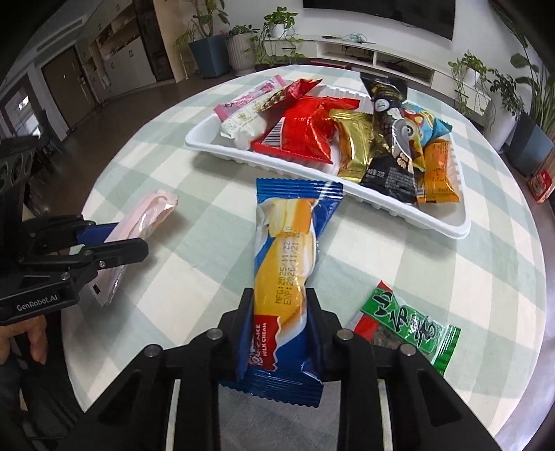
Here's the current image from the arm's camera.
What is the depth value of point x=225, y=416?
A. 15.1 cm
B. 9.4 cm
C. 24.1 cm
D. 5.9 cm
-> B.
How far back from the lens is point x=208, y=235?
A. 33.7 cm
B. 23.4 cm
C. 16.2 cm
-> C.
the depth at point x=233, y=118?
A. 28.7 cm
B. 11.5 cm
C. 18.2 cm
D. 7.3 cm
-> C.
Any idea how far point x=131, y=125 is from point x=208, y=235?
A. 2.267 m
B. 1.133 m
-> A.
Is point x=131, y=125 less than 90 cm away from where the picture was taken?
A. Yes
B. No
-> B.
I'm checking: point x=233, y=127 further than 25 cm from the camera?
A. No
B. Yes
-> A.
